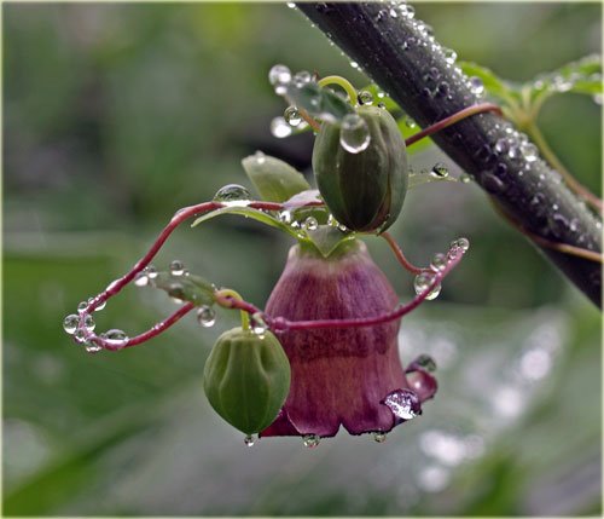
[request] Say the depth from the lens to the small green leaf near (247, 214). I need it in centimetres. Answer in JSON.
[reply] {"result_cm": 22.6}
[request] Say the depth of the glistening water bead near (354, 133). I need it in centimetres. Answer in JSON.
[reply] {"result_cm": 21.2}
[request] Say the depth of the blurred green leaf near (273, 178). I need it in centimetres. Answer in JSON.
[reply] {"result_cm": 23.9}
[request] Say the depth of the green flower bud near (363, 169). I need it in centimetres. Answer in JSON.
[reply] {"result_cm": 21.5}
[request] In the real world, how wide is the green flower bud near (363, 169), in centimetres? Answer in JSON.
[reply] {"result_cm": 1.3}
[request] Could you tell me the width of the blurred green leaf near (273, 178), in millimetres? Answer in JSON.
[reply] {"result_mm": 7}
